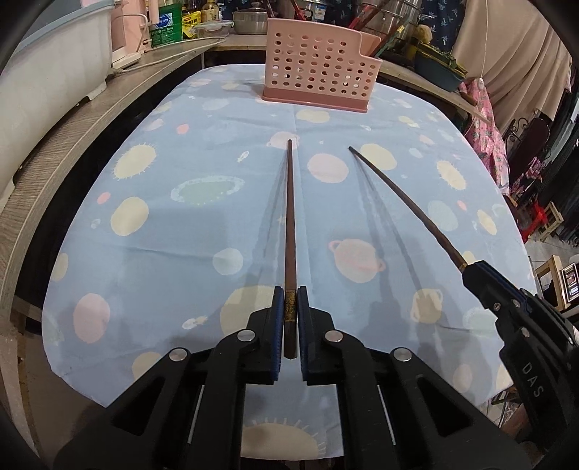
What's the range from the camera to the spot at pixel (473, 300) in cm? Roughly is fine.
It's roughly 17 centimetres from the lens.
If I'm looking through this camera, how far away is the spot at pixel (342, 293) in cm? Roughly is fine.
Somewhere near 17 centimetres.
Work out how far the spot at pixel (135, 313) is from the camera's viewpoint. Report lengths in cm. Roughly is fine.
I'd say 14 centimetres.
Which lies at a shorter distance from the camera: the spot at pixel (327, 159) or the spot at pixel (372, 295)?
The spot at pixel (372, 295) is closest.
